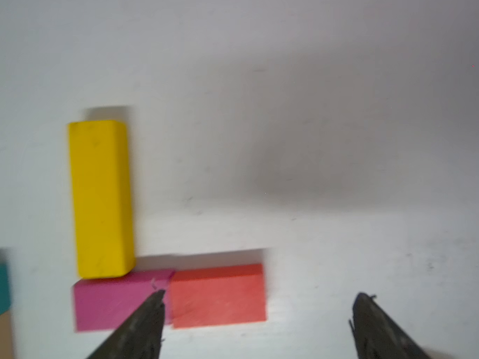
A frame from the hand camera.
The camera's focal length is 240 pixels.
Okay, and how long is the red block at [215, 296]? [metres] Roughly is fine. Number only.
0.06

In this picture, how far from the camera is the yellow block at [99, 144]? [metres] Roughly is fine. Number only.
0.14

